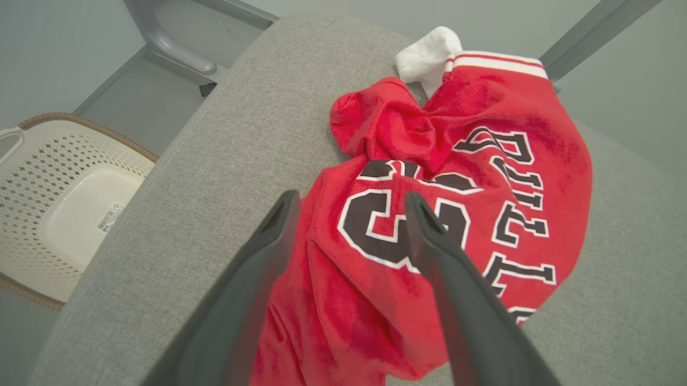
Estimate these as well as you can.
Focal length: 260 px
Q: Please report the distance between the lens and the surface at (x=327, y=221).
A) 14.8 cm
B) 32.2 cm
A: A)
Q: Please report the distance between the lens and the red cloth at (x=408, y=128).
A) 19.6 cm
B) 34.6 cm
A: A)
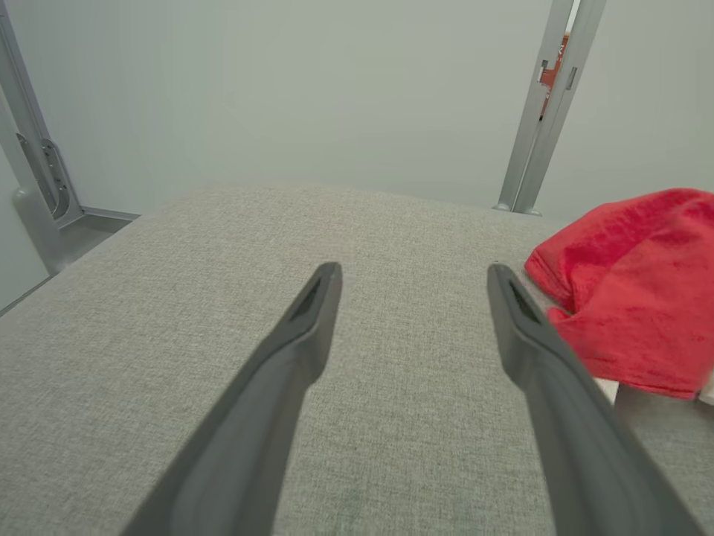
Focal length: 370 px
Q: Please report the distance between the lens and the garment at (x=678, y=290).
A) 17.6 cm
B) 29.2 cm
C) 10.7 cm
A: A)
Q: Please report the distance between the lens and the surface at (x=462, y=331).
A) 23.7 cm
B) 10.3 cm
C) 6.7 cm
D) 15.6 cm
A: A)
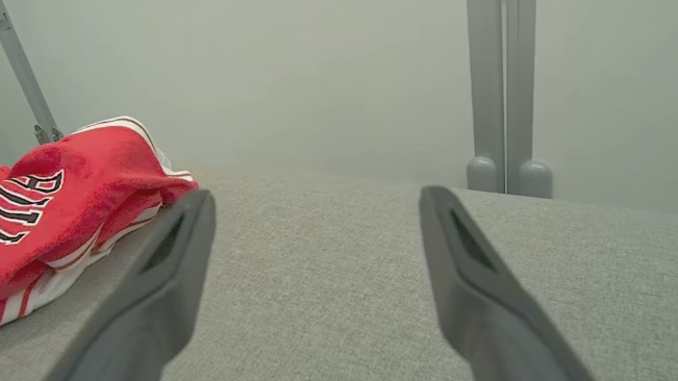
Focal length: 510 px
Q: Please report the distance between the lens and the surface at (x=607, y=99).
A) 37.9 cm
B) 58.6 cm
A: B)
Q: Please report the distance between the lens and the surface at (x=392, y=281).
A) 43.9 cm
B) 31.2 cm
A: B)
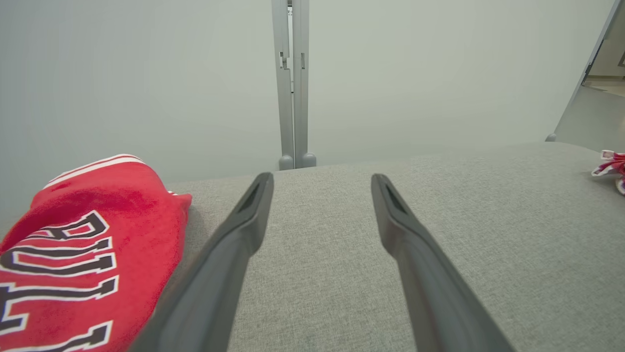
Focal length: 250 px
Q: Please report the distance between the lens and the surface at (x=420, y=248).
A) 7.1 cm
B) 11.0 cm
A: A)
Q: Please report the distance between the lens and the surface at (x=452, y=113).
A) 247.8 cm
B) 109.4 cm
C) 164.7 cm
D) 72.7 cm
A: D)
